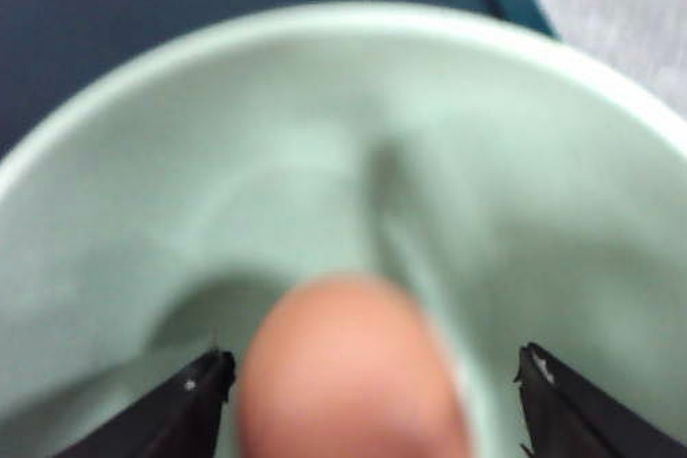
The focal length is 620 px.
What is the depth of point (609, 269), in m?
0.119
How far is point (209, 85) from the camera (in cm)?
9.8
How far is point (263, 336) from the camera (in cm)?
11.4
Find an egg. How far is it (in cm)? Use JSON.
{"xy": [357, 450], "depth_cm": 10.3}
